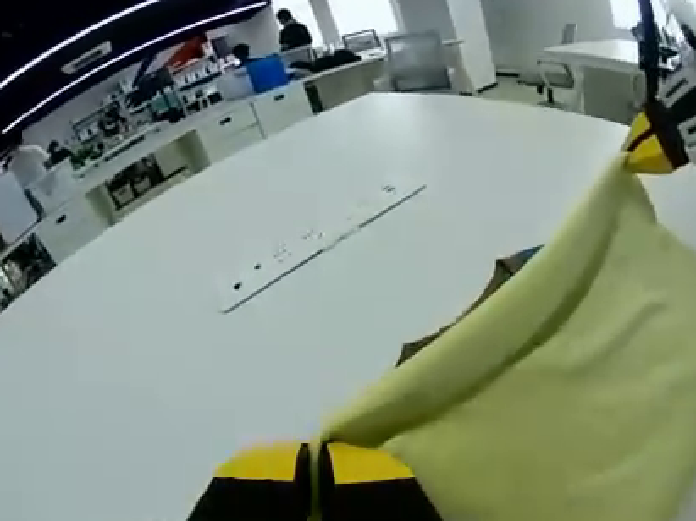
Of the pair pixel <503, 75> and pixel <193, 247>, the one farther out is pixel <503, 75>.
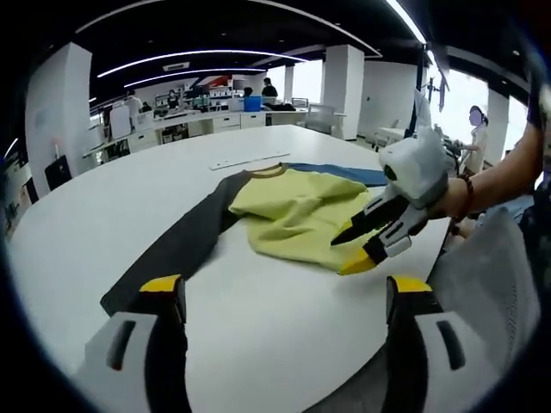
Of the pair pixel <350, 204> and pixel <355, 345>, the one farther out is pixel <350, 204>.
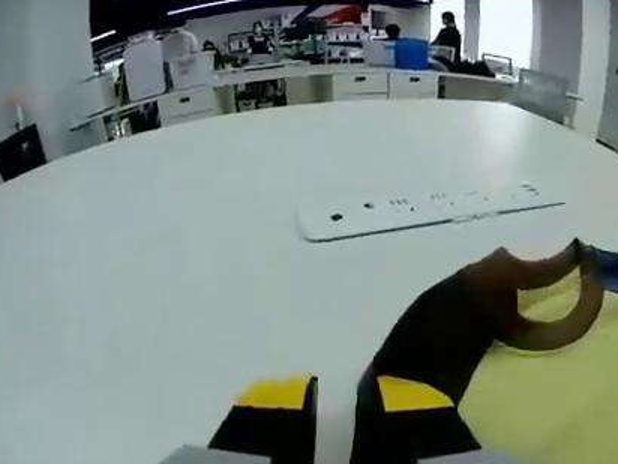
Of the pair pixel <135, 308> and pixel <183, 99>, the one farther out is pixel <183, 99>.
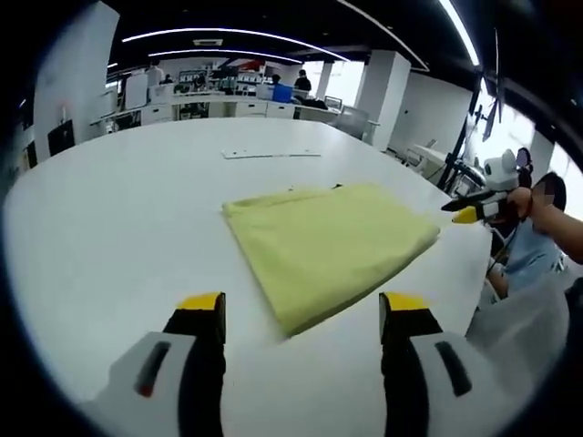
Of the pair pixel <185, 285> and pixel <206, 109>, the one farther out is pixel <206, 109>.
